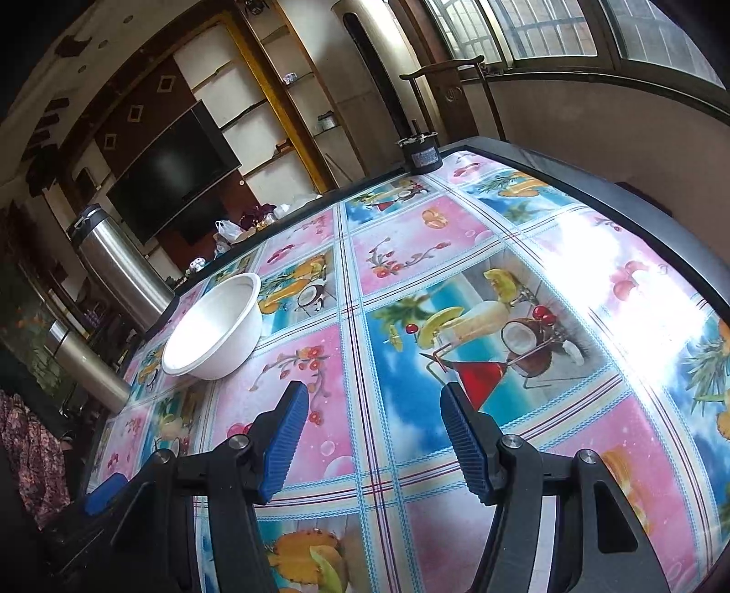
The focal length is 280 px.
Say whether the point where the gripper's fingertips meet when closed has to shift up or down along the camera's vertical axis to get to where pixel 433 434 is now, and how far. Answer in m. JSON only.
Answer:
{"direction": "down", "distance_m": 0.025}

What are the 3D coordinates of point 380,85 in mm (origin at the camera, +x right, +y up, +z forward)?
(52, 1461, 1365)

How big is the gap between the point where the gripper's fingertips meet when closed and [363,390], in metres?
0.040

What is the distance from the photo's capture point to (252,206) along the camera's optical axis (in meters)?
2.075

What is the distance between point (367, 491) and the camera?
121 millimetres

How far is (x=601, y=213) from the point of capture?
0.179 m

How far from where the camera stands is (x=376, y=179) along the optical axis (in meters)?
0.451

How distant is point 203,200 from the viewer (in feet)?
6.289

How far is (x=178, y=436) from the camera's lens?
0.203 meters

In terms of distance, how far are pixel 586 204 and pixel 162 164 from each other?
8.390ft

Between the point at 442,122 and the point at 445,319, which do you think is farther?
the point at 442,122

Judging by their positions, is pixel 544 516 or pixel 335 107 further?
pixel 335 107

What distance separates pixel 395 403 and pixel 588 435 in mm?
106

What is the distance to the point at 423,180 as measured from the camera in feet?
1.245

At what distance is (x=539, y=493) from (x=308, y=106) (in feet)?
7.397

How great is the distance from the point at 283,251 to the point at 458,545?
396mm

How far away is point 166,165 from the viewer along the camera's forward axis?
1.550 metres

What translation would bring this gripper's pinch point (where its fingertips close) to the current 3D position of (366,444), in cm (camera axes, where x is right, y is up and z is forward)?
(-0.4, -3.4, 1.2)

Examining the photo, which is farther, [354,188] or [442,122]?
[442,122]

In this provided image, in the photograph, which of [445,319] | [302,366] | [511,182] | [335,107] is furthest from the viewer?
[335,107]

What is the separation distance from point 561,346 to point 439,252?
13.6 centimetres

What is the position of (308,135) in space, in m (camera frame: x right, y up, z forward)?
(-0.476, 1.328, 1.749)

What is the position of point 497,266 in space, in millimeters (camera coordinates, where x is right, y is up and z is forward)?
(93, 35, 192)

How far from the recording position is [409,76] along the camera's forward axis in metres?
1.043

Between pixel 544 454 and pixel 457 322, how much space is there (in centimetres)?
11.4

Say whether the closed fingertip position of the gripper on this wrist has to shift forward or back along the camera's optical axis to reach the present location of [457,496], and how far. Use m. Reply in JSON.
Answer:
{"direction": "back", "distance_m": 0.026}

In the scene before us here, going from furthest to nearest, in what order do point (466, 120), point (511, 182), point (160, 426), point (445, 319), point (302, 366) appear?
point (466, 120) > point (511, 182) > point (160, 426) > point (302, 366) > point (445, 319)
